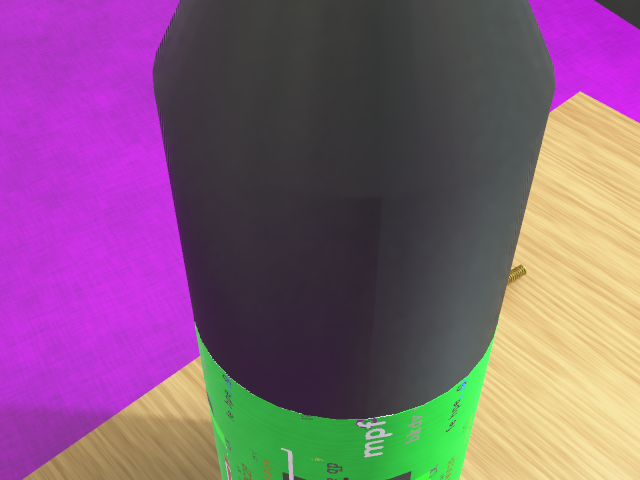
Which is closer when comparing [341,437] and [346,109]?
[346,109]

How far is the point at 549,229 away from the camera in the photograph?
475mm

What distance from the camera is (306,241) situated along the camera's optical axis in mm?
168

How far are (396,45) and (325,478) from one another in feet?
0.440

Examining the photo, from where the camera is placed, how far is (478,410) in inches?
15.55

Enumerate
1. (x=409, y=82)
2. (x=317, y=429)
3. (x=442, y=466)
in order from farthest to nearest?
1. (x=442, y=466)
2. (x=317, y=429)
3. (x=409, y=82)

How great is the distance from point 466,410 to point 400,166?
0.356ft

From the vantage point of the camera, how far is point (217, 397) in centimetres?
24.2

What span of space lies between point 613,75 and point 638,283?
0.621 feet

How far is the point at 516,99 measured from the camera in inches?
6.49

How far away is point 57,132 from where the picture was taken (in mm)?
536

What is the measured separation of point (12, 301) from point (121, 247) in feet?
0.208

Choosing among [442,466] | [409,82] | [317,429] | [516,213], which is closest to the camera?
[409,82]

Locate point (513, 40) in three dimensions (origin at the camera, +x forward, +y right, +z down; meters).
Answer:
(0.163, 0.037, -0.038)

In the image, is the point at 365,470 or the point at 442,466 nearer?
the point at 365,470

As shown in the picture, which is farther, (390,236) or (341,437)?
(341,437)

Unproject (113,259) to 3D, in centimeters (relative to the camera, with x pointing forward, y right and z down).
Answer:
(46.2, -11.2, 1.1)

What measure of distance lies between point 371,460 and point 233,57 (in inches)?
4.81

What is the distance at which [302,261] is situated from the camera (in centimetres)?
17.2

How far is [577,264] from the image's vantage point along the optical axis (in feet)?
1.500

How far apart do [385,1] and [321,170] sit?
0.032 m

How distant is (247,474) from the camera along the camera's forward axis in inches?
10.15

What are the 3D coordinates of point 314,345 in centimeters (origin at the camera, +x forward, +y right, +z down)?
(19.3, -0.1, 2.4)
